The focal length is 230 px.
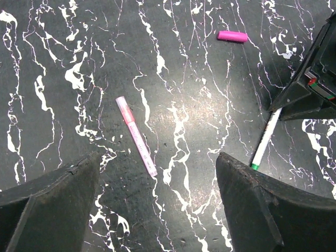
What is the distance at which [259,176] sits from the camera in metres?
0.099

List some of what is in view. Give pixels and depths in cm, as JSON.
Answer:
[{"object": "table", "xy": [21, 78], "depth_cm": 32.0}]

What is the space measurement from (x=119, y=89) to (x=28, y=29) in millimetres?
163

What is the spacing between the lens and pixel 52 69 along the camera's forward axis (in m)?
0.324

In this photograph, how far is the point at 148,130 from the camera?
0.323m

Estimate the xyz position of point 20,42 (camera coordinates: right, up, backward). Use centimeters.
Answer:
(-21.8, 12.3, -32.5)

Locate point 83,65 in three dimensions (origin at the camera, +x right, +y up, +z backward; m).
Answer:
(-0.123, 0.088, -0.327)

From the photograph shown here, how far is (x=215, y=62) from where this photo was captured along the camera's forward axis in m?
0.337

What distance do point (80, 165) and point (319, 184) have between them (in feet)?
1.126

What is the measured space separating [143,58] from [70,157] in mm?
176

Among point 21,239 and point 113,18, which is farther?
point 113,18

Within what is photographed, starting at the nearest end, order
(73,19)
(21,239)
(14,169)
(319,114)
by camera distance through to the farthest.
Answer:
(21,239) → (319,114) → (14,169) → (73,19)

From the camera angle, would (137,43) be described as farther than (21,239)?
Yes

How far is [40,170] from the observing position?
31.0 cm

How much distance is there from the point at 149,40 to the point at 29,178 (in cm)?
26.2

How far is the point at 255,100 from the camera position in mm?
334

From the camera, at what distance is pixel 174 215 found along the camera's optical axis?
1.028 feet

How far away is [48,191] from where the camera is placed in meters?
0.082
